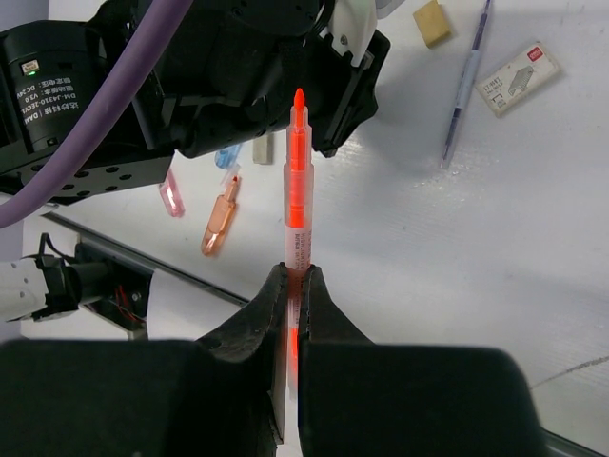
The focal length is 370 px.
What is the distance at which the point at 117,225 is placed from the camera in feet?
1.949

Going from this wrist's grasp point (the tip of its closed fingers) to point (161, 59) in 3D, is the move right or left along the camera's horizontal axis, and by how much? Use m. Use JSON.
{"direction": "left", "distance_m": 0.056}

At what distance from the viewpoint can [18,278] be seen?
444 millimetres

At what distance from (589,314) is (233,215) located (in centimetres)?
37.3

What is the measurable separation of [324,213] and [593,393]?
27.9 centimetres

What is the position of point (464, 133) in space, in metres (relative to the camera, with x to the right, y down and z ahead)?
(0.134, -0.081, 0.326)

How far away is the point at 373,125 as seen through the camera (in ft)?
1.207

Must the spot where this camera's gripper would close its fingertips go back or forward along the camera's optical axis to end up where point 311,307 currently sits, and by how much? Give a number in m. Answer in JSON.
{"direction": "back", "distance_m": 0.052}

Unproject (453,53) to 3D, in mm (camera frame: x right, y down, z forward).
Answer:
(124, -151, 326)

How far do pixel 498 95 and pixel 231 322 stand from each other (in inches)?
11.78

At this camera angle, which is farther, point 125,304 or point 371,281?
point 125,304

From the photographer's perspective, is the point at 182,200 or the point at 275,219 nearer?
the point at 275,219

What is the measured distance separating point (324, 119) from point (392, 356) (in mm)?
256

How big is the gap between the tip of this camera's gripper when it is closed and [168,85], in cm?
10.0

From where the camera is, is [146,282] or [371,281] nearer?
[371,281]

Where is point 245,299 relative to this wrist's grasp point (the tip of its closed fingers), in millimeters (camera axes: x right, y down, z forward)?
(-78, 74, 322)

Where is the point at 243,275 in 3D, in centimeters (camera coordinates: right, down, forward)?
(-8.7, 6.3, 46.9)

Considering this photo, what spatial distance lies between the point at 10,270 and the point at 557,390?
58.4 centimetres

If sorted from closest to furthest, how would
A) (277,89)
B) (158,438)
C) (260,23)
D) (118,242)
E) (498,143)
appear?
(158,438) < (260,23) < (277,89) < (498,143) < (118,242)

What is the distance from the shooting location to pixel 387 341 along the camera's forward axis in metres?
0.379

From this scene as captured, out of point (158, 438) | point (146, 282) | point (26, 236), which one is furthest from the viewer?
point (26, 236)

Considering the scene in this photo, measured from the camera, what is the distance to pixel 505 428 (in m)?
0.029

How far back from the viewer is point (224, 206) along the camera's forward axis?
1.516 ft

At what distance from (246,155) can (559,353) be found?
0.370 metres

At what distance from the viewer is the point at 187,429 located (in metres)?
0.034

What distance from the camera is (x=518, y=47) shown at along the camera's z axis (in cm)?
30.1

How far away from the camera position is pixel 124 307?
23.19 inches
